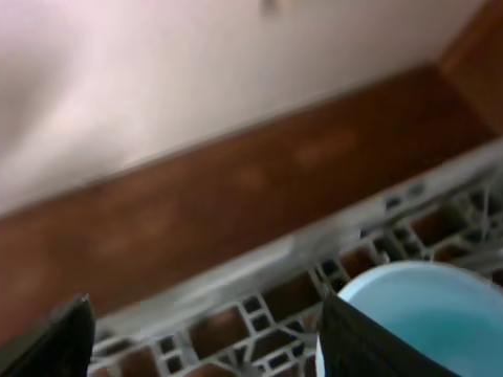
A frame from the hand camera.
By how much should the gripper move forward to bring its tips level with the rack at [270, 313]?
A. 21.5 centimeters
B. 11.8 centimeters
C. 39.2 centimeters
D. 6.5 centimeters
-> B
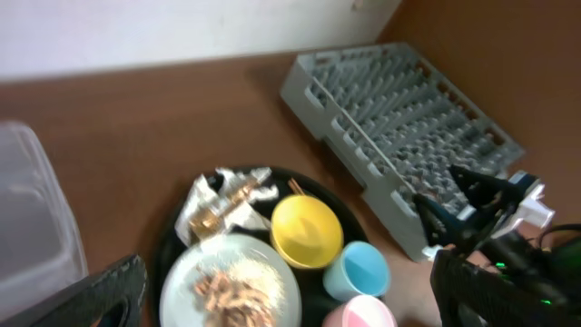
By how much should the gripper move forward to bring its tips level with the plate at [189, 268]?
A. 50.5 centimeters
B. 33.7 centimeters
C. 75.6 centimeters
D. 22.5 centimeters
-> D
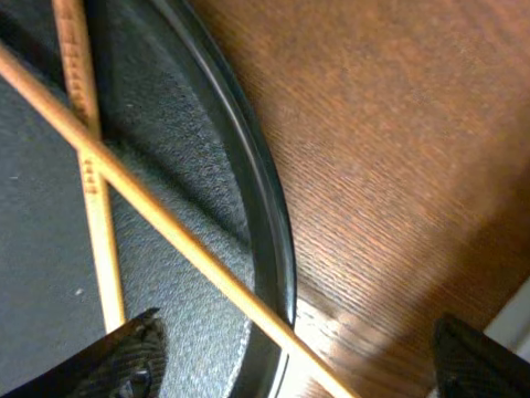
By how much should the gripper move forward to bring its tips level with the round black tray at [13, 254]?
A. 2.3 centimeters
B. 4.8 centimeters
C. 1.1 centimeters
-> B
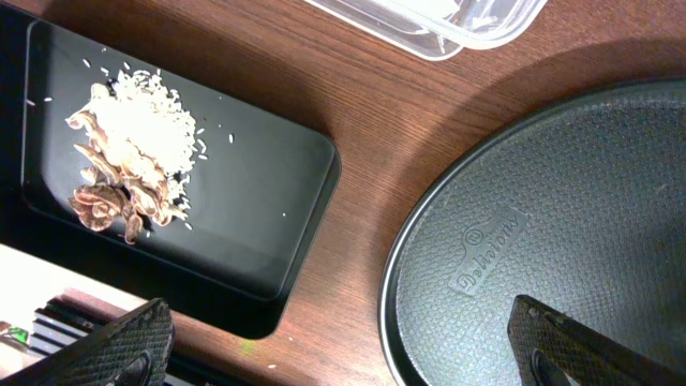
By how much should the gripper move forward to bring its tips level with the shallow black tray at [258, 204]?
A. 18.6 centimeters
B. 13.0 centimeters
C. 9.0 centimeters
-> A
